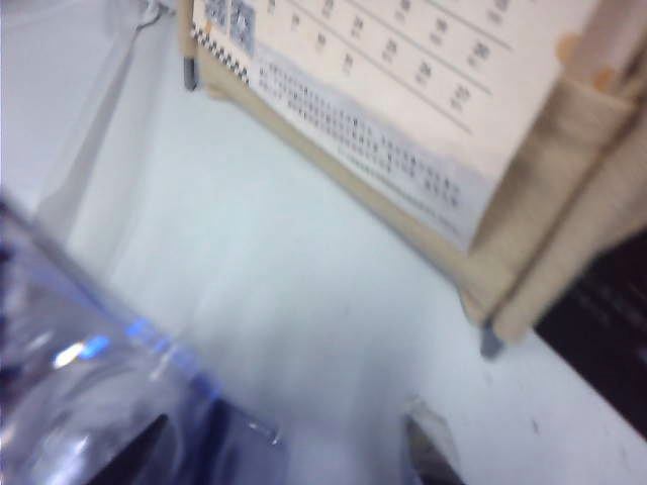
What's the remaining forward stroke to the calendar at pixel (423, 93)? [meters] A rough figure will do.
0.06
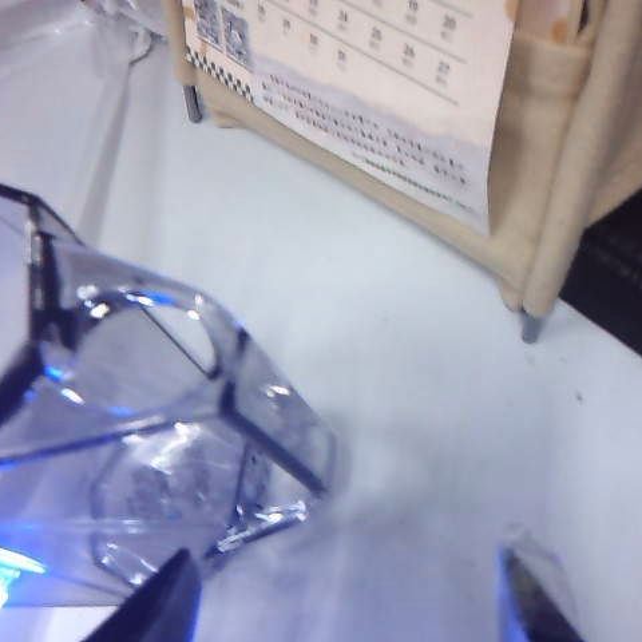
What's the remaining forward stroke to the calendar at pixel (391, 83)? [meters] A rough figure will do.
0.12
